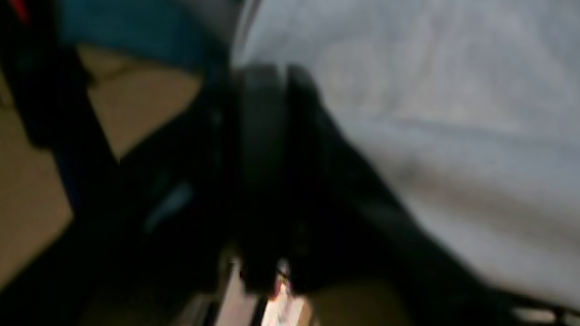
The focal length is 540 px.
Question: is pixel [319, 51] further away than 7 cm from cam
Answer: Yep.

Question: Okay, pixel [564, 18] versus pixel [56, 24]: which one's closer to the camera?
Answer: Pixel [56, 24].

Question: Is it pixel [32, 169] or pixel [382, 20] that's farther from the camera?
Answer: Pixel [32, 169].

Question: How far away does pixel [433, 68] sit from the point where this was shot (cm)?
Answer: 16.4 cm.

